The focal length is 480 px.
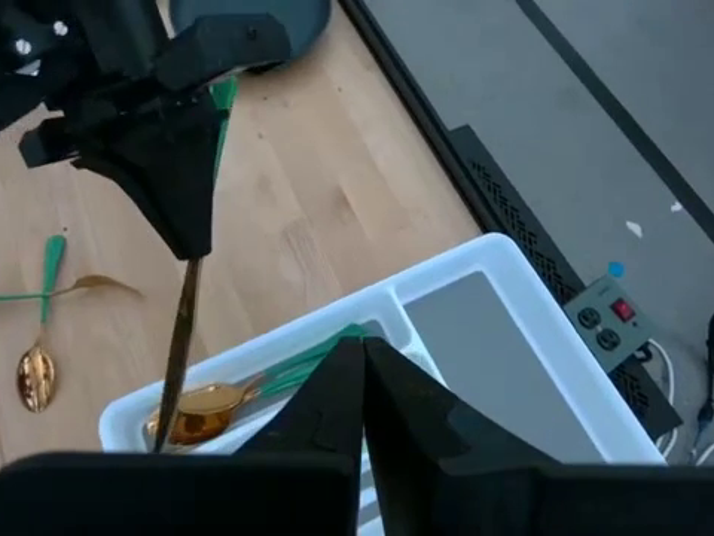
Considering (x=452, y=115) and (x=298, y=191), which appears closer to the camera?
(x=298, y=191)

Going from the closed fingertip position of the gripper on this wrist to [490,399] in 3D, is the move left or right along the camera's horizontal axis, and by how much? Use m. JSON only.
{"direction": "right", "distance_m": 0.117}

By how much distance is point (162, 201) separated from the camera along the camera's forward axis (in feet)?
0.786

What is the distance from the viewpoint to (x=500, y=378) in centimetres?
44.7

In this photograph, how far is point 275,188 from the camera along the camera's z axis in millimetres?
502

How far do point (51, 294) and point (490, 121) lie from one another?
5.115ft

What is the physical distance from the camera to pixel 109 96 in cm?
21.6

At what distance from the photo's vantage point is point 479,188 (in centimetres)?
51.3

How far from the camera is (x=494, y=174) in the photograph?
2.911 feet

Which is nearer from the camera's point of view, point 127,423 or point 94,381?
point 127,423

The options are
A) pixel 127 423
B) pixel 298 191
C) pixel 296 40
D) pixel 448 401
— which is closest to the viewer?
pixel 448 401

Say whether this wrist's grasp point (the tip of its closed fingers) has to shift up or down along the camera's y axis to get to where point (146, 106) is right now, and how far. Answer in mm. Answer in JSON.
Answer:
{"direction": "up", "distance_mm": 95}

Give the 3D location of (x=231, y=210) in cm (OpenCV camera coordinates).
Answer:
(-13.0, -5.9, 48.7)

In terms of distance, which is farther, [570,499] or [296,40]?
[296,40]

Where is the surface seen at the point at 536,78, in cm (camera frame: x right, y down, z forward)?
(64.4, -68.7, 179.3)

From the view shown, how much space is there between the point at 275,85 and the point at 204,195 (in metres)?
0.347

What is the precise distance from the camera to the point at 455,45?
181.1cm

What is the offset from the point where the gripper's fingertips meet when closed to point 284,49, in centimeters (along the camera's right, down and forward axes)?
(-3.3, -11.4, 9.8)

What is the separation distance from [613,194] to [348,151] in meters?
1.387

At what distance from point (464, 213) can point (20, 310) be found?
44.9cm

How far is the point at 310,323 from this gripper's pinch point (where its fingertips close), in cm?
30.0

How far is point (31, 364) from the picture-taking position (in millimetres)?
402

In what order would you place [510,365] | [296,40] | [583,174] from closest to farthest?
[510,365]
[296,40]
[583,174]

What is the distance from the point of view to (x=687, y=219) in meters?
1.624

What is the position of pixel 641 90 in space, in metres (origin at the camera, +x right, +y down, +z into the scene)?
(1.028, -0.646, 1.827)

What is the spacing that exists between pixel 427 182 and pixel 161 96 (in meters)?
0.352

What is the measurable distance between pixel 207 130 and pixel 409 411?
213mm
